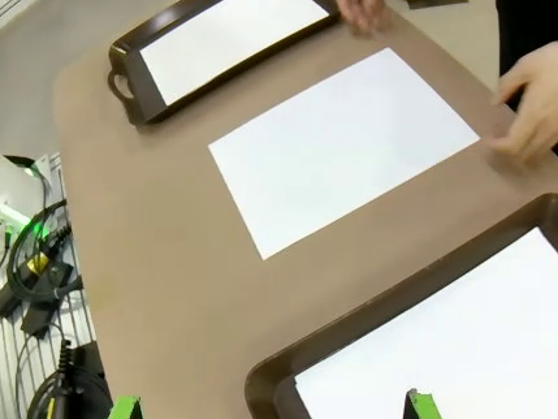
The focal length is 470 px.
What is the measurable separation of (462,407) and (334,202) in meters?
0.271

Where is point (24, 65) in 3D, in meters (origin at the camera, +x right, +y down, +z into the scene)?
(-1.912, -1.139, 3.107)

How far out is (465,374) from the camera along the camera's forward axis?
1.313 feet

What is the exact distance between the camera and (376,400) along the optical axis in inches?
16.34

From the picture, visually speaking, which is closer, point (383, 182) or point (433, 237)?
point (433, 237)

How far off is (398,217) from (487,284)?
0.124 metres

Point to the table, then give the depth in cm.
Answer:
(152,275), 57.8 cm

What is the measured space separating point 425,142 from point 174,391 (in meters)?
0.414

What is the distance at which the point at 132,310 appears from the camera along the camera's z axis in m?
0.561

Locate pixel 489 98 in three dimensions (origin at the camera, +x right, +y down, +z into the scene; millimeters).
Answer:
(270, -148, 556)

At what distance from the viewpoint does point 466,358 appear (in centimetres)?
40.8

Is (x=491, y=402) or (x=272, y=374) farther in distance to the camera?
(x=272, y=374)

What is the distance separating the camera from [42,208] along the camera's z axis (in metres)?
0.912

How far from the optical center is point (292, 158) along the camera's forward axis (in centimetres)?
60.0

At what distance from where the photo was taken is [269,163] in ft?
1.994

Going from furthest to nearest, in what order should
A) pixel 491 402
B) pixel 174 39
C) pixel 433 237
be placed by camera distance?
pixel 174 39
pixel 433 237
pixel 491 402

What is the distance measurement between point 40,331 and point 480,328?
73.4 cm

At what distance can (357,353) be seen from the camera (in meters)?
0.444
